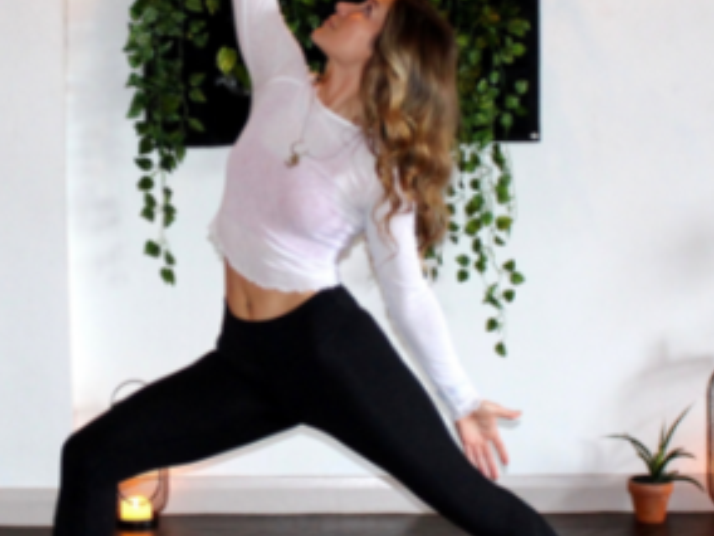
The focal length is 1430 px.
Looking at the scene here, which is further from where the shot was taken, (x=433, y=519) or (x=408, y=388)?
(x=433, y=519)

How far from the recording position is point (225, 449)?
2.61 meters

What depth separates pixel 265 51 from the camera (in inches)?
99.2

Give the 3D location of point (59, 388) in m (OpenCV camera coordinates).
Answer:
(-0.81, 0.33, 3.85)

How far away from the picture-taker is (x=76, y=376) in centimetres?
395

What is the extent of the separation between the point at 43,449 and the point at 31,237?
1.89ft

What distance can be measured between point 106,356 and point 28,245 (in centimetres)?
39

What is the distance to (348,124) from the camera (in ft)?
7.90

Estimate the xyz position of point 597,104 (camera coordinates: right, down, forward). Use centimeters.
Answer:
(65, -45, 392)

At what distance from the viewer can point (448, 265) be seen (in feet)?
13.0

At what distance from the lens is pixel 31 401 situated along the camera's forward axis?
3841 millimetres

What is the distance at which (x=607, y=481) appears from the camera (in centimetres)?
399

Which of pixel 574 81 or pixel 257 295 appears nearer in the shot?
pixel 257 295

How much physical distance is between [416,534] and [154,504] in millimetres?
706

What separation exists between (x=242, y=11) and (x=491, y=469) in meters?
0.92

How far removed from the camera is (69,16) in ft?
12.7

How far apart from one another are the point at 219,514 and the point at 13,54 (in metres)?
1.36

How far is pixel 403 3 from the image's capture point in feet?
7.99

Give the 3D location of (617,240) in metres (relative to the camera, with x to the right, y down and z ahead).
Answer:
(0.71, -0.08, 3.97)

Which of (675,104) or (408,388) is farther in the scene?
(675,104)

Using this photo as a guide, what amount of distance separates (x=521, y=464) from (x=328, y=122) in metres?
1.88
